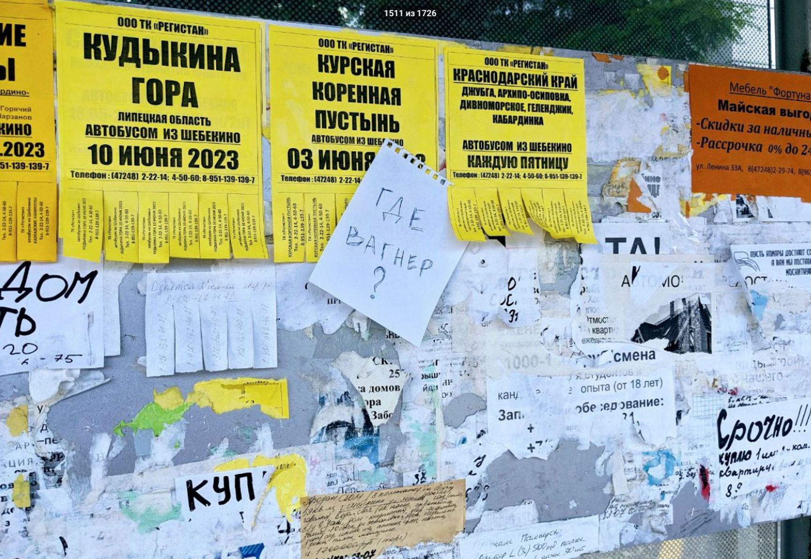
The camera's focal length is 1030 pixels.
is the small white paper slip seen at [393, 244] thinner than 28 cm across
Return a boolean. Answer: true
